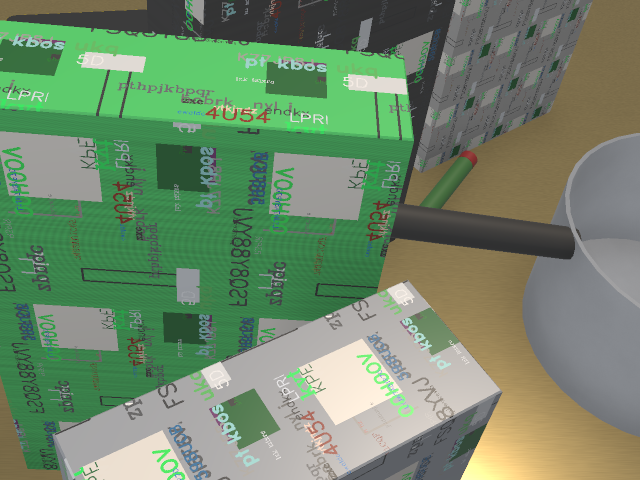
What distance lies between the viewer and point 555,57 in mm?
773

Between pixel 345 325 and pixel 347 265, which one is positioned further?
pixel 347 265

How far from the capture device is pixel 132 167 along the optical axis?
0.351 meters

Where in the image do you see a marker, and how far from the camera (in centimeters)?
(450, 180), 73.4 centimeters

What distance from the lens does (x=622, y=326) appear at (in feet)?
1.787

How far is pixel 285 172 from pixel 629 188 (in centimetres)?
41.9

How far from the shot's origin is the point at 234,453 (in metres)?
0.317

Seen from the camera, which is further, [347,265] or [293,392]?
[347,265]

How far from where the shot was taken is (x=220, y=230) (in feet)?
1.241

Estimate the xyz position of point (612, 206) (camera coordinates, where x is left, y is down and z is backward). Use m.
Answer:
(-0.234, -0.027, -0.695)

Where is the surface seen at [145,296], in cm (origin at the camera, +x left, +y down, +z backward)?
(8.3, 2.7, -41.2)

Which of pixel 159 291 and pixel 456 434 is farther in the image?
pixel 159 291

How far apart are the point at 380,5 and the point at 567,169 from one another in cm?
35.3

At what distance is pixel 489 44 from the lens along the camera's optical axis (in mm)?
690

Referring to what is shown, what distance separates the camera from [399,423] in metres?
0.333

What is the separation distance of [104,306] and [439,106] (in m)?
0.378

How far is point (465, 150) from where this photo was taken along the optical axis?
78.2 centimetres

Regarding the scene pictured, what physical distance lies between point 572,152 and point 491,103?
0.338 feet
